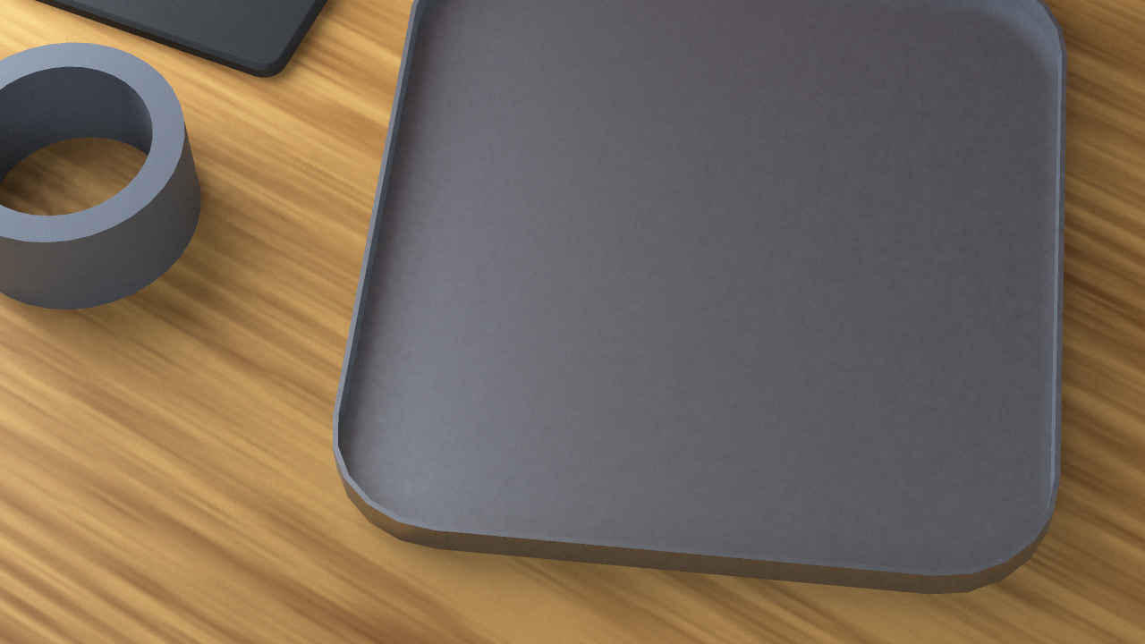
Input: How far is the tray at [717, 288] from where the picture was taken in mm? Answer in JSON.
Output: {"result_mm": 1081}
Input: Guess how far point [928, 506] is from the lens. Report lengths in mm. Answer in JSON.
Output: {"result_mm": 1023}
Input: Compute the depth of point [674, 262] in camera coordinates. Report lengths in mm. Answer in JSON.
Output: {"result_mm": 1089}
